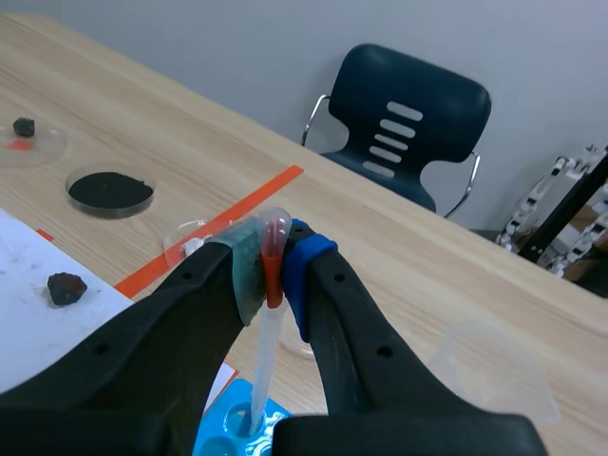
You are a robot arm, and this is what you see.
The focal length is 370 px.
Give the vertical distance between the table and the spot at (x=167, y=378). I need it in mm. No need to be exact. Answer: The spot at (x=167, y=378) is 208 millimetres above the table.
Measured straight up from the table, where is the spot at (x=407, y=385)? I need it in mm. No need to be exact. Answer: Relative to the table, the height of the spot at (x=407, y=385) is 232 millimetres.
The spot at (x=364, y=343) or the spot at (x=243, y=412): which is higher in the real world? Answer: Of the spot at (x=364, y=343) and the spot at (x=243, y=412), the spot at (x=364, y=343) is higher.
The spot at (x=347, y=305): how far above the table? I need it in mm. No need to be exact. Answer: The spot at (x=347, y=305) is 225 millimetres above the table.
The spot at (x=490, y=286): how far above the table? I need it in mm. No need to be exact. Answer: Relative to the table, the height of the spot at (x=490, y=286) is 0 millimetres.
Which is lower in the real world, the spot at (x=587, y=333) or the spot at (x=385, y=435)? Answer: Of the spot at (x=587, y=333) and the spot at (x=385, y=435), the spot at (x=587, y=333) is lower.
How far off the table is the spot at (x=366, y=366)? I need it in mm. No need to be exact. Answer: Measured up from the table, the spot at (x=366, y=366) is at 229 millimetres.
